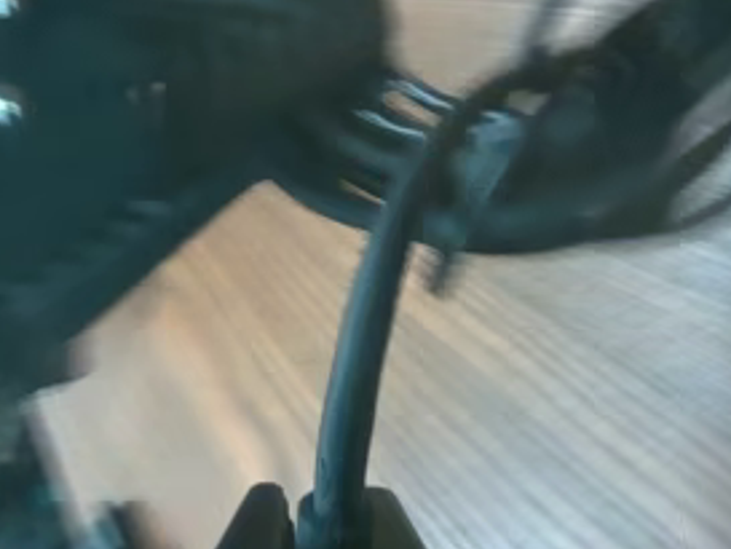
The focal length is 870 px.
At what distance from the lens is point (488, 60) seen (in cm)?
34.3

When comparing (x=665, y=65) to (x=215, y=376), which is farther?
(x=215, y=376)

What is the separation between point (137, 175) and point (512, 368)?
7.67 inches

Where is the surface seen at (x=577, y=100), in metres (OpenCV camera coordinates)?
(0.033, -0.027, 0.135)

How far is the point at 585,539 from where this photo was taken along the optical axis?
10.53 inches

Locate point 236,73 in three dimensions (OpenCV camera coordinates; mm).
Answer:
(-20, -31, 133)

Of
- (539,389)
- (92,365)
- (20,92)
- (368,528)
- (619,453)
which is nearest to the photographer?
(368,528)

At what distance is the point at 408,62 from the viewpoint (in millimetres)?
386

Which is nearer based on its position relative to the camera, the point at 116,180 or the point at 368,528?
the point at 368,528

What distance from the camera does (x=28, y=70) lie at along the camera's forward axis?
126 millimetres

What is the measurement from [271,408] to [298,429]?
28 millimetres

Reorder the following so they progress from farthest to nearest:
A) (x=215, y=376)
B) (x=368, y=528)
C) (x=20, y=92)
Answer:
(x=215, y=376) > (x=20, y=92) > (x=368, y=528)

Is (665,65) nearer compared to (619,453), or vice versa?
(665,65)

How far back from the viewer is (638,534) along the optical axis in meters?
0.253

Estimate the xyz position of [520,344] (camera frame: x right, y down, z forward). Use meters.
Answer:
(0.053, 0.023, 0.302)

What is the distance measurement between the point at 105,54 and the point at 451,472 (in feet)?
0.744

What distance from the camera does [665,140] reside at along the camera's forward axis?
138 millimetres

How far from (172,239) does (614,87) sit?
0.247 ft

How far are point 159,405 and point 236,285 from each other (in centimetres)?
10.4

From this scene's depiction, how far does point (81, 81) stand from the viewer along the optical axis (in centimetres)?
12.8

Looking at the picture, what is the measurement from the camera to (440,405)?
0.329 meters

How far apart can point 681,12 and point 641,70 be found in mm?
12

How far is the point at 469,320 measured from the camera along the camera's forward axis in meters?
0.324
